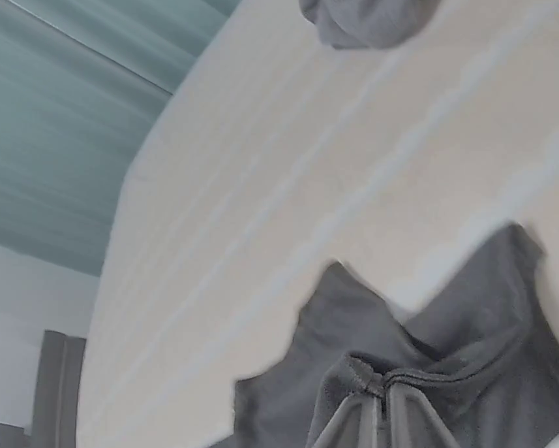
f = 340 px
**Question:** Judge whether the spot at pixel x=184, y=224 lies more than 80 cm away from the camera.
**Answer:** nope

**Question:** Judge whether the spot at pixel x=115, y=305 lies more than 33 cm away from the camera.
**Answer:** yep

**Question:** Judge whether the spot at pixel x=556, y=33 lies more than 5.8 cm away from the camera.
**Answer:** yep

